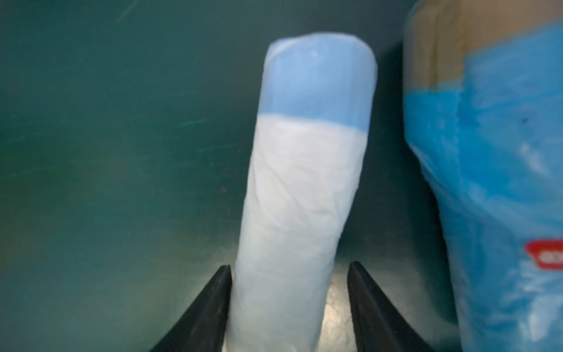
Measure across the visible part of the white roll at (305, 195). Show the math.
Physical size: about 4.1 cm
Endpoints: (247, 187), (351, 202)
Size in the image = sqrt((351 - 247)^2 + (202 - 187)^2) = 105 px
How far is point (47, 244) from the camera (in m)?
0.135
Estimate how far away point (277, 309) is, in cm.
7.4
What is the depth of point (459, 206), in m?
0.074
